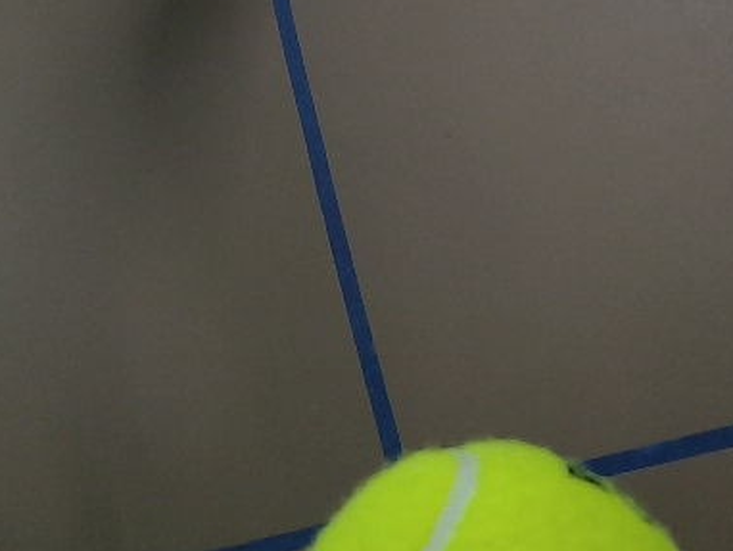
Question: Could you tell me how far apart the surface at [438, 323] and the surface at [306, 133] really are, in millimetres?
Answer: about 132 millimetres

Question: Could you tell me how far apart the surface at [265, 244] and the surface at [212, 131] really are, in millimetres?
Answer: about 76 millimetres

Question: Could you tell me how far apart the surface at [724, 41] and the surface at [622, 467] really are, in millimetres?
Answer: about 221 millimetres

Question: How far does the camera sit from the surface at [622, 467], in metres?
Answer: about 0.432 metres

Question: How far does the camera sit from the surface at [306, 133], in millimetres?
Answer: about 499 millimetres

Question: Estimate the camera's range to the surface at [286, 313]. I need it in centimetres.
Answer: about 49.1 centimetres

